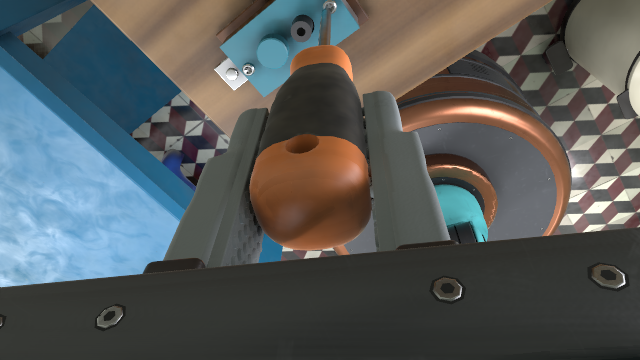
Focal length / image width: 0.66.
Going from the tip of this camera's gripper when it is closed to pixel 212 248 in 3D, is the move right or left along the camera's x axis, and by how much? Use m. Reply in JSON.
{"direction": "left", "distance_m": 0.023}

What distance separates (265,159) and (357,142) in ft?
0.082

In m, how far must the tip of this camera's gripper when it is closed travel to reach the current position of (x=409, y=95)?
0.812

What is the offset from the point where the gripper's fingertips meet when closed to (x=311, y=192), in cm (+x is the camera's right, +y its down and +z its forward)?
(-0.2, 2.3, -5.0)

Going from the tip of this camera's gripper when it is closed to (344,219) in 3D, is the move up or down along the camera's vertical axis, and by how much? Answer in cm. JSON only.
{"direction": "down", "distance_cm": 2.9}

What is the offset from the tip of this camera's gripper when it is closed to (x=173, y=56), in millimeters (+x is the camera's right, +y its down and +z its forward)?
(-117, -79, 189)

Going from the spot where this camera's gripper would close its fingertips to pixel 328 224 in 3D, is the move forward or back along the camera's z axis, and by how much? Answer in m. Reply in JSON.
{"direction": "back", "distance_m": 0.045}

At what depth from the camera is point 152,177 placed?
0.563m

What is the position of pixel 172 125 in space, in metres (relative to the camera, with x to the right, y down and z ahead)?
(-0.488, -0.180, 1.410)

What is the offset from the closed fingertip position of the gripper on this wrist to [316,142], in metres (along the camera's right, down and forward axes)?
(-0.001, 0.010, -0.040)

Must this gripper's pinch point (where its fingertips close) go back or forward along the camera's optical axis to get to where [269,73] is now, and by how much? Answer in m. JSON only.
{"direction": "forward", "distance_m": 0.163}

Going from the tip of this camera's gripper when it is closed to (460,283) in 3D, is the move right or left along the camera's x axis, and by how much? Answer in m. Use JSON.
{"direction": "right", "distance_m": 0.020}

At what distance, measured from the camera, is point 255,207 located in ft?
0.360

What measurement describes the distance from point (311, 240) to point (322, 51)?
0.300ft

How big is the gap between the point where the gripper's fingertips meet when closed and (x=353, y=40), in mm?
198

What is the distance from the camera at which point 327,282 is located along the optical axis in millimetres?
63

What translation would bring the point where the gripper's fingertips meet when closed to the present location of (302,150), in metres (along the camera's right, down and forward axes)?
(-0.004, 0.012, -0.037)

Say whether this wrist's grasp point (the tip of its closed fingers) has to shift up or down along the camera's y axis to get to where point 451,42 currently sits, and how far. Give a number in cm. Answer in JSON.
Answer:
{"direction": "up", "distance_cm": 8.5}

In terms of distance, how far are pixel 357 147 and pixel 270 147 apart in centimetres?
2.3

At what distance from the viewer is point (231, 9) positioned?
0.317 meters
